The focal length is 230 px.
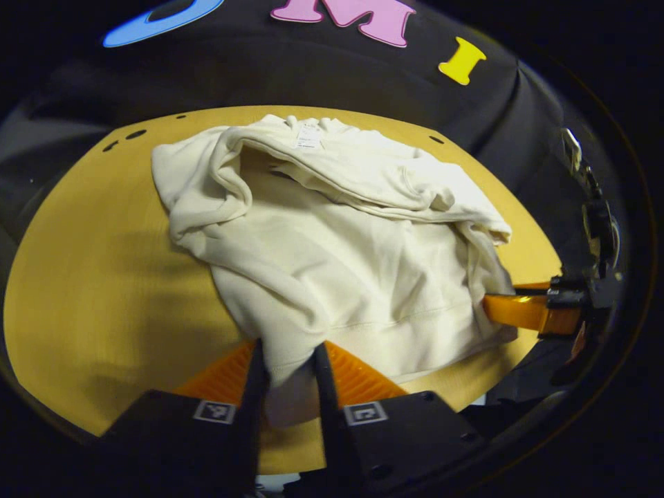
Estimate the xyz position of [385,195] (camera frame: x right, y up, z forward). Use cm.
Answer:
(5.6, 6.1, 21.5)

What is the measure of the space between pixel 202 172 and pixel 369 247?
7.67 inches

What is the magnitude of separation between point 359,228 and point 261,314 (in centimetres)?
11.7

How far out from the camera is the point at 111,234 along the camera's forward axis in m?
0.143

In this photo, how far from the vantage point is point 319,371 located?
0.325 ft

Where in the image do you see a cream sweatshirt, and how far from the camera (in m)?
(349,256), 0.185 m

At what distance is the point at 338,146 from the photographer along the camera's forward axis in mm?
330

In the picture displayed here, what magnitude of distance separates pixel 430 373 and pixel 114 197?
1.325ft

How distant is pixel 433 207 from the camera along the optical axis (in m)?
0.243

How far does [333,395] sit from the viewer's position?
0.249 feet

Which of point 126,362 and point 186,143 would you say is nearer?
point 126,362

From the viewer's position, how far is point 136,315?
0.111m

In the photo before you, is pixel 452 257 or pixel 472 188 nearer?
pixel 452 257

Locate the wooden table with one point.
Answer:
(94, 277)

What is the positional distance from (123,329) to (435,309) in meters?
0.245

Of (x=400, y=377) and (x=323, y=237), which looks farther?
(x=323, y=237)

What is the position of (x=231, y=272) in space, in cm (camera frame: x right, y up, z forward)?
(-7.1, -1.9, 14.5)

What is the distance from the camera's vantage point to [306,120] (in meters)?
0.386

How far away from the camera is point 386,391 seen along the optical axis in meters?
0.079
